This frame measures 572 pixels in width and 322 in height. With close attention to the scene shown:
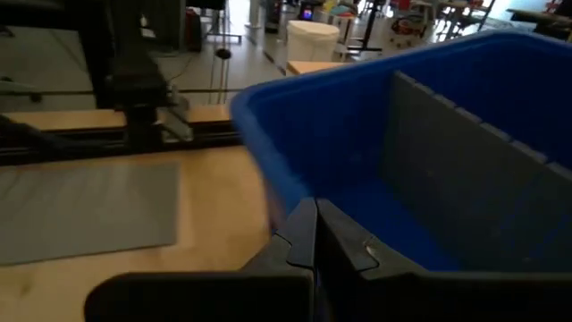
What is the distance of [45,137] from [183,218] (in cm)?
26.9

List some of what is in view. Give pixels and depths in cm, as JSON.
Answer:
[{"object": "grey divider wall", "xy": [465, 170], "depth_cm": 30.4}]

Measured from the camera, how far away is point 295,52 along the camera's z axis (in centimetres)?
247.9

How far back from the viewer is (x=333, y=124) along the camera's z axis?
372mm

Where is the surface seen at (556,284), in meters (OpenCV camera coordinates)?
(0.033, 0.015, 0.036)

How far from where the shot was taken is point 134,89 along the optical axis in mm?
449

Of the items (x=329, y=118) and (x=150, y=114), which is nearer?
(x=329, y=118)

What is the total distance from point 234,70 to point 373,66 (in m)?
2.82

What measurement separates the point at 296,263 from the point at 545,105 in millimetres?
493

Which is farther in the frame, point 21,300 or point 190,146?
point 190,146

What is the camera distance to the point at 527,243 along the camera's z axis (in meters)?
0.27

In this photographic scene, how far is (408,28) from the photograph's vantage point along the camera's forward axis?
4.84m

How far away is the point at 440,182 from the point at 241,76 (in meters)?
2.74

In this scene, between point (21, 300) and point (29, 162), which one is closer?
point (21, 300)

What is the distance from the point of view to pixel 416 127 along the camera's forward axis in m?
0.36

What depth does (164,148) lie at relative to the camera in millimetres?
539

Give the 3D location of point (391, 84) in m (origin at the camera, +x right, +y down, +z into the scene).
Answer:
(0.132, -0.101, 0.375)

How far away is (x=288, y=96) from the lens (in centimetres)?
32.8
